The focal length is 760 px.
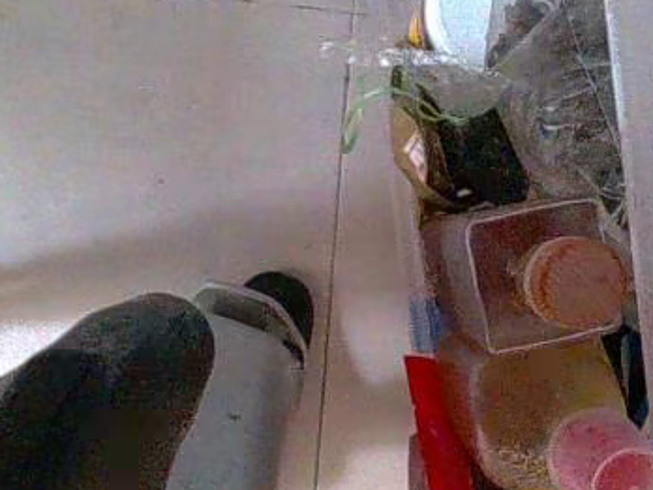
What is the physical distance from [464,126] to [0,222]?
384 millimetres

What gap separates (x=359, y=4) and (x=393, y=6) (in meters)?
0.027

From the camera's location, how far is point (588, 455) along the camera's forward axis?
296mm

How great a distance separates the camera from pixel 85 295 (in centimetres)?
62.3

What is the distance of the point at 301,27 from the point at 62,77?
188mm

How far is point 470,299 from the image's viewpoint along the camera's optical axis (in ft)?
1.165

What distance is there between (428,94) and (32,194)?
346 millimetres

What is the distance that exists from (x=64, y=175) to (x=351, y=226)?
22.9 cm

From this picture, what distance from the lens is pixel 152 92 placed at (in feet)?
1.996

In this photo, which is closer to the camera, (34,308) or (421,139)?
(421,139)

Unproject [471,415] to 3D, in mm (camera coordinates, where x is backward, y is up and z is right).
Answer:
(-376, -85, 73)

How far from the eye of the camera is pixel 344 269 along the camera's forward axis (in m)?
0.628

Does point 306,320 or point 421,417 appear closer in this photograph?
point 421,417

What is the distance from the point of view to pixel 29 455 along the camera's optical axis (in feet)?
0.219

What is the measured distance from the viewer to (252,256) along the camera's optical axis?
2.051 feet

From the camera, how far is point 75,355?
0.079 m

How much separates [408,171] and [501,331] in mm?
150

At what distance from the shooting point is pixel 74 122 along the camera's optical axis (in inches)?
23.97

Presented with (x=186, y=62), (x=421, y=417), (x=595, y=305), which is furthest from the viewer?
(x=186, y=62)

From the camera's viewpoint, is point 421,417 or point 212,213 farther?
point 212,213

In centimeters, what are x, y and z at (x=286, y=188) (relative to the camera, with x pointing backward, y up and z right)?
(-62.1, 4.5, -3.2)

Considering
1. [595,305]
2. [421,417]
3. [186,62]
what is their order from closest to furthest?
[595,305]
[421,417]
[186,62]

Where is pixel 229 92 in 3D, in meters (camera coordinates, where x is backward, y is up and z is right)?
(-0.611, 0.120, -0.076)
